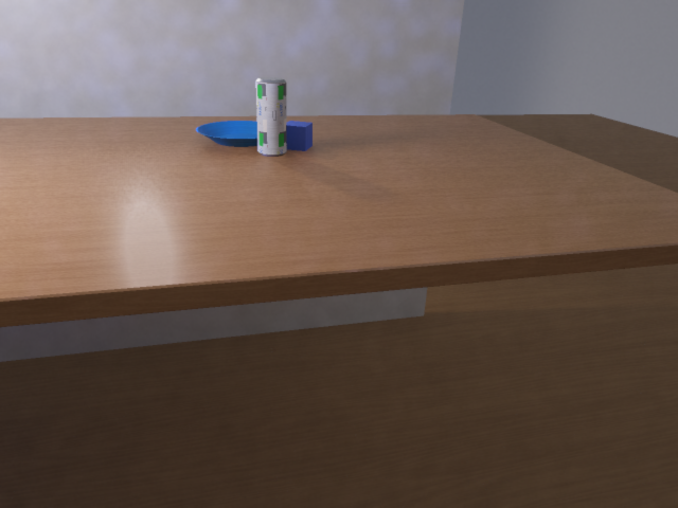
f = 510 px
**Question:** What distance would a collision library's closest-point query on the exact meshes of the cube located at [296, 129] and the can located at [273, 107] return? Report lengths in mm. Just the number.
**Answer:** 14

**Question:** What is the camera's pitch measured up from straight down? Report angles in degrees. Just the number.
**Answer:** 65

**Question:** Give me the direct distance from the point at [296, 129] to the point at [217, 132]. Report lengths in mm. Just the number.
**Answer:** 194

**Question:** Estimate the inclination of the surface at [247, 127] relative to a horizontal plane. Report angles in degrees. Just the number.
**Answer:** 29

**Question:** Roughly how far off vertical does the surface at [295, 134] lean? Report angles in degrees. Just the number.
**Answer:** 0

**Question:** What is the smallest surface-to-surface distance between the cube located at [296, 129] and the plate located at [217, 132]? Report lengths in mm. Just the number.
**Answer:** 12

